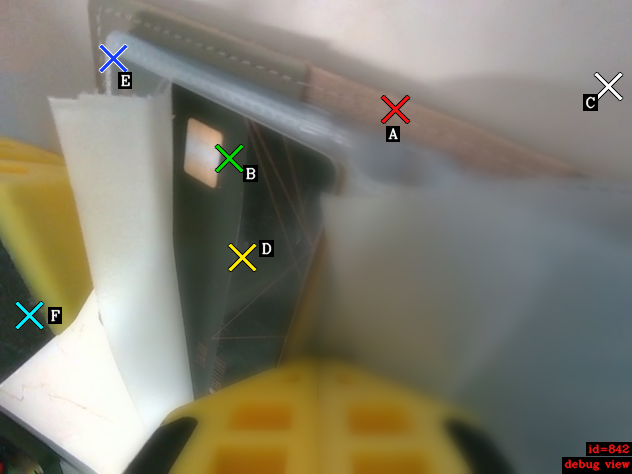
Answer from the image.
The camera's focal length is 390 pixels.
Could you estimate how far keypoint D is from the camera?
roughly 91 millimeters
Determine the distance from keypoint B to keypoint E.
roughly 40 millimeters
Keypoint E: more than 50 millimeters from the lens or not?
yes
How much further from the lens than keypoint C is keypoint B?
roughly 31 millimeters
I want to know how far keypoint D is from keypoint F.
roughly 47 millimeters
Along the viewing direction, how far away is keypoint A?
roughly 67 millimeters
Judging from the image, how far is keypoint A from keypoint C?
roughly 30 millimeters
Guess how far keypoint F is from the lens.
roughly 82 millimeters
